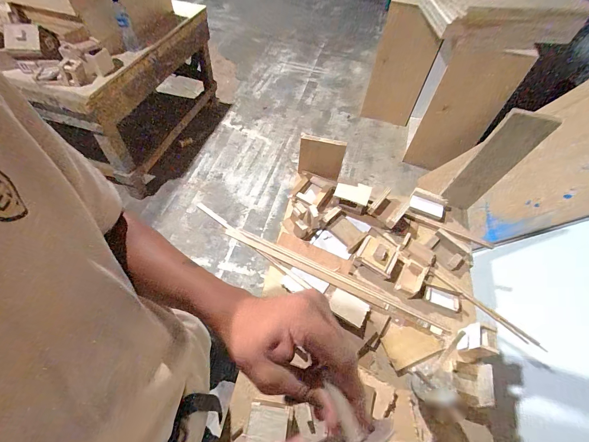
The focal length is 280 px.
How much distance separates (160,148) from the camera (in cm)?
197.6

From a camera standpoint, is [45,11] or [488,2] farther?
[488,2]

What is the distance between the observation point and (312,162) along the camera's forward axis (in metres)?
0.833

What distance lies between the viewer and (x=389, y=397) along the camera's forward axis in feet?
1.841

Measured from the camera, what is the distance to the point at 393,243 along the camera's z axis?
0.764m

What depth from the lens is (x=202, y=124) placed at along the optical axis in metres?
2.175

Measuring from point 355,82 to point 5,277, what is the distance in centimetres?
278.8

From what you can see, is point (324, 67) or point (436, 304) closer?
point (436, 304)

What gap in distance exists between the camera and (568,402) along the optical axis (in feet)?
2.739

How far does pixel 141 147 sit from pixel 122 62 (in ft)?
2.250

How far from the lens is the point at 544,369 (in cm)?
91.1

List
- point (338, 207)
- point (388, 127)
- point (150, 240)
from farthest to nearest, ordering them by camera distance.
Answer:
point (388, 127), point (338, 207), point (150, 240)

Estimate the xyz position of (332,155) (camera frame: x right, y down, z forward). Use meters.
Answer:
(0.109, -0.186, 0.796)

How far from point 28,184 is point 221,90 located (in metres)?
2.749

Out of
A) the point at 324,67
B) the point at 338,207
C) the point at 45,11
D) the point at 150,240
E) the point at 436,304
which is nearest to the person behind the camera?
the point at 150,240

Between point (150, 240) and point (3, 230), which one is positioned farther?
point (150, 240)

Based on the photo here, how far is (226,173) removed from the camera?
195.2 centimetres

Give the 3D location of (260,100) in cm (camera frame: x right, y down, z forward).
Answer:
(-28.8, -103.5, 241.1)

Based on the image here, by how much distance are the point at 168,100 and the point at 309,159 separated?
1.790m

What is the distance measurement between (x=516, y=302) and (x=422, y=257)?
89.4 cm

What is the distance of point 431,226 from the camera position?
79.4 centimetres

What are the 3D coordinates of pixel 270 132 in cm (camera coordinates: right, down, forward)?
(-18.2, -67.8, 216.1)

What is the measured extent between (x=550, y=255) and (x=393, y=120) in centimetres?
171.1
